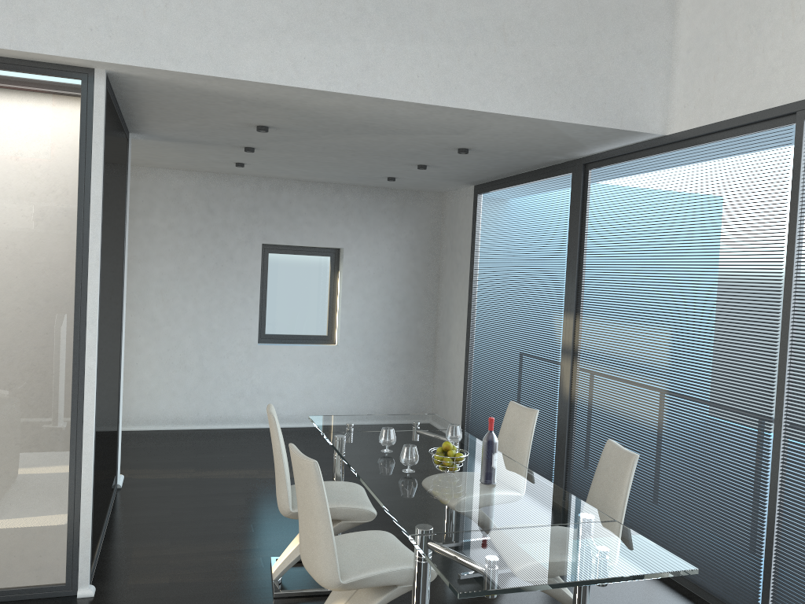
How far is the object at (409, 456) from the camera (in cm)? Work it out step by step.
Edges: (409, 443), (409, 473)
Physical span ≈ 15.1 cm
Span in the image = 473 − 443 = 30 px
Focal length ≈ 700 px
Depth = focal length × physical span ÷ span in the image = 700 × 15.1 ÷ 30 = 352.3 cm
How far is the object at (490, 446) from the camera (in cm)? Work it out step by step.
Edges: (492, 416), (487, 484)
Physical span ≈ 33.6 cm
Span in the image = √((492 − 487)² + (484 − 416)²) = 68 px
Depth = focal length × physical span ÷ span in the image = 700 × 33.6 ÷ 68 = 345.9 cm
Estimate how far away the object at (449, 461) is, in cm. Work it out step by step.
Edges: (428, 451), (466, 457)
Physical span ≈ 19.8 cm
Span in the image = √((466 − 428)² + (457 − 451)²) = 38 px
Depth = focal length × physical span ÷ span in the image = 700 × 19.8 ÷ 38 = 364.7 cm
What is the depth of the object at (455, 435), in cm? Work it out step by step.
Edges: (457, 424), (457, 447)
Physical span ≈ 13.5 cm
Span in the image = 447 − 424 = 23 px
Depth = focal length × physical span ÷ span in the image = 700 × 13.5 ÷ 23 = 410.9 cm
